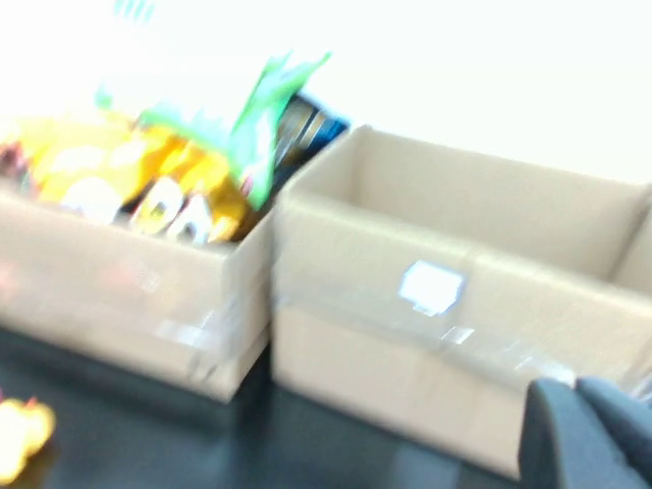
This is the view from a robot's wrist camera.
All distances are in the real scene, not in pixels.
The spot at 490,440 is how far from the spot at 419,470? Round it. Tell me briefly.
That's roughly 0.07 m.
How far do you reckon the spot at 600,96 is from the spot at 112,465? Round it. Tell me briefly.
approx 0.54 m
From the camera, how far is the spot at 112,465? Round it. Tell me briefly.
The camera is 0.45 m from the spot at 112,465.
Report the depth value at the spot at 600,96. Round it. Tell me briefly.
Maybe 0.60 m.
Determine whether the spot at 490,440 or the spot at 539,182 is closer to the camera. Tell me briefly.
The spot at 490,440 is in front.
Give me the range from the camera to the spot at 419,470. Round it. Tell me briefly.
Close to 0.47 m.
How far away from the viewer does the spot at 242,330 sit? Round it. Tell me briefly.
0.52 m or so.
